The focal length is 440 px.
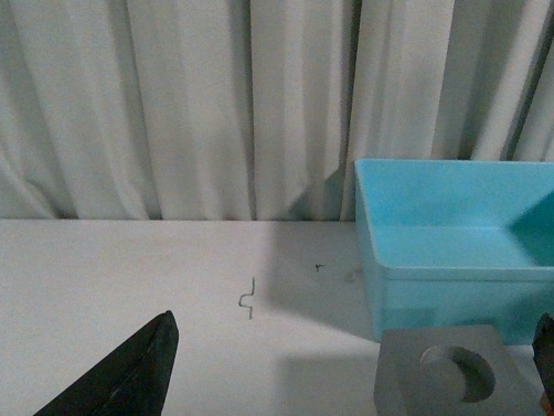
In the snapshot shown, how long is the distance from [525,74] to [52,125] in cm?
58.3

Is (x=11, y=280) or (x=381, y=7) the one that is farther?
(x=11, y=280)

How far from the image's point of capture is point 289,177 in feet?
1.963

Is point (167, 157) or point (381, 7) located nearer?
point (381, 7)

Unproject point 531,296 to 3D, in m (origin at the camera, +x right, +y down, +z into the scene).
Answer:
(0.231, 0.080, 0.381)

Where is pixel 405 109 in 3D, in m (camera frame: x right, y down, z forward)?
(0.158, -0.121, 0.537)

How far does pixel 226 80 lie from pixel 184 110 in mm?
66

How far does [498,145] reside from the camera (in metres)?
0.570

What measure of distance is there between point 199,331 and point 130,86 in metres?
0.305

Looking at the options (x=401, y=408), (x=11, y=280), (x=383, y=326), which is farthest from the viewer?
(x=11, y=280)

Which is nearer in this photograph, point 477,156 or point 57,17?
point 57,17

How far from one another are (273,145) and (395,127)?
0.157 metres

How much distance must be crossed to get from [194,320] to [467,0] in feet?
1.519

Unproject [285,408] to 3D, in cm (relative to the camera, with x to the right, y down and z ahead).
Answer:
(0.7, 17.3, 37.3)

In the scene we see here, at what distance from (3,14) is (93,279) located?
31.2 cm

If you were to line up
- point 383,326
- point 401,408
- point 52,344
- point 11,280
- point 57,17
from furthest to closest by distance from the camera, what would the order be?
point 11,280, point 57,17, point 52,344, point 383,326, point 401,408

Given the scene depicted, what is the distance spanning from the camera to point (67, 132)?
1.867 ft

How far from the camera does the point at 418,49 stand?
0.494m

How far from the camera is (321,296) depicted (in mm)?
499

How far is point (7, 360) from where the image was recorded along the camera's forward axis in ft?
1.426

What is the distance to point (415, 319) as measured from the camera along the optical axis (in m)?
0.405

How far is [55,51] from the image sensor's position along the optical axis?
0.514 meters

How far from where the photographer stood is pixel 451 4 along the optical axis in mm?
470
